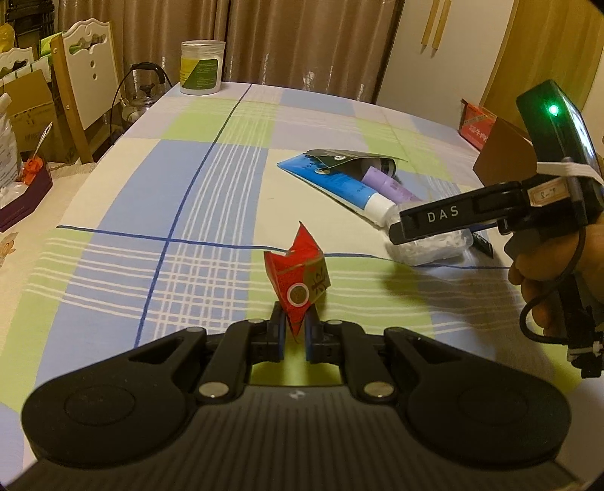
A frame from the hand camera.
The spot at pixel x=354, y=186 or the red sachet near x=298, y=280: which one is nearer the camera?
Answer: red sachet near x=298, y=280
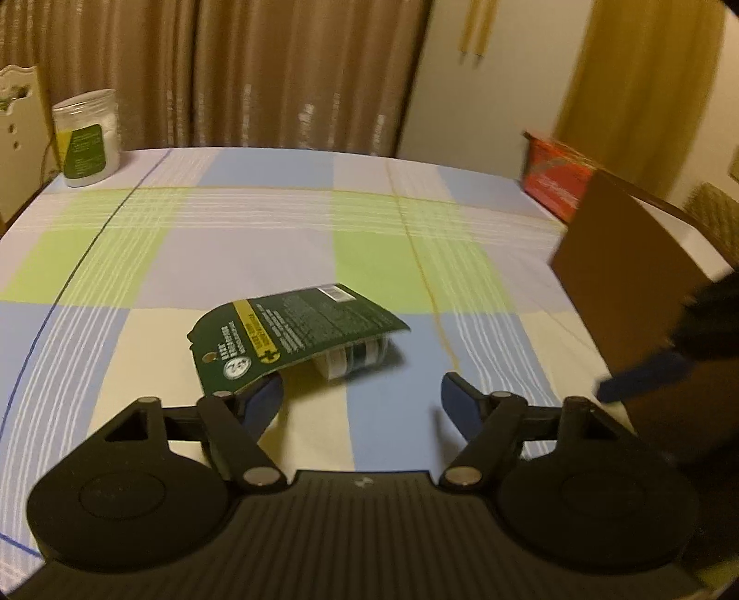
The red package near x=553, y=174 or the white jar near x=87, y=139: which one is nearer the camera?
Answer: white jar
